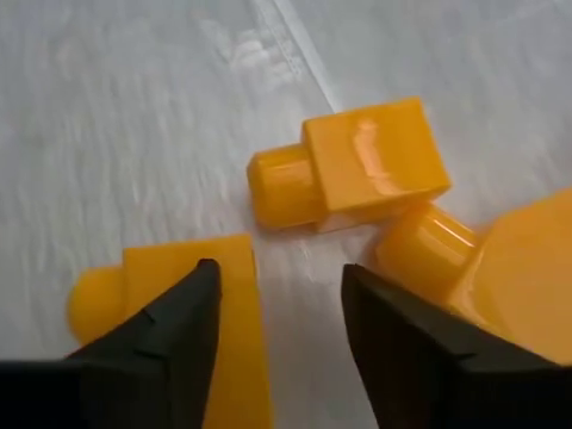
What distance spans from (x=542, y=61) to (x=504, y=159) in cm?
4.6

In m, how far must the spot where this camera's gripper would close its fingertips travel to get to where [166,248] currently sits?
0.036

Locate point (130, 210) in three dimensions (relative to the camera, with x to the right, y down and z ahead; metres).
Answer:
(-0.059, -0.002, 0.142)

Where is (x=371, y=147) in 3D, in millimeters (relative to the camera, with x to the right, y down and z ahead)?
(25, -20, 118)

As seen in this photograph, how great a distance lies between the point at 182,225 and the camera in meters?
0.141

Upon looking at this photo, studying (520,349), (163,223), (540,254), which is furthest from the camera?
(163,223)

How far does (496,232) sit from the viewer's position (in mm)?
115

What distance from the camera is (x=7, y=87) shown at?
0.151 m

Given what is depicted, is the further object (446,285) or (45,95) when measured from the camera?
(45,95)

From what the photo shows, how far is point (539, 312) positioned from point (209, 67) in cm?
14.0

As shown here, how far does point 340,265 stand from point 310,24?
101 mm

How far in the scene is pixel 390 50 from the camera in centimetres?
16.1

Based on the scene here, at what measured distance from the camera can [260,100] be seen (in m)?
0.154

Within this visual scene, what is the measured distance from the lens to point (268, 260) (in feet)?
0.457

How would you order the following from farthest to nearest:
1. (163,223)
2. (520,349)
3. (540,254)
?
(163,223), (540,254), (520,349)

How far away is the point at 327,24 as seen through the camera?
163 mm

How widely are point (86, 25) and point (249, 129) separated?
0.288 ft

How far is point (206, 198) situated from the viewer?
0.144 m

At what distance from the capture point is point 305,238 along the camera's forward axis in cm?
14.2

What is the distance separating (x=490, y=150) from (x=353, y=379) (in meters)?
0.098

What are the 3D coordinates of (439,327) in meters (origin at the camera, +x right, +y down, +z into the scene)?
(0.026, 0.019, 0.070)

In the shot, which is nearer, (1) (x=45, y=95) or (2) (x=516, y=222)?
(2) (x=516, y=222)

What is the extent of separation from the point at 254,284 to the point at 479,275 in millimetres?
62

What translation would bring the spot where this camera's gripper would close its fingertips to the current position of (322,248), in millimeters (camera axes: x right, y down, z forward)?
(13, -6, 31)

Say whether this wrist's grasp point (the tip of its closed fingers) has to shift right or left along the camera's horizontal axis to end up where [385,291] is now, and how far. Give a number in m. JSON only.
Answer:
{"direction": "right", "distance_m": 0.022}

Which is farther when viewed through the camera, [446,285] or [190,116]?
[190,116]

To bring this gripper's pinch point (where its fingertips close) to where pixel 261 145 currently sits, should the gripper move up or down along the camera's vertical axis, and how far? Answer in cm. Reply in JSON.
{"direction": "up", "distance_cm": 4.5}
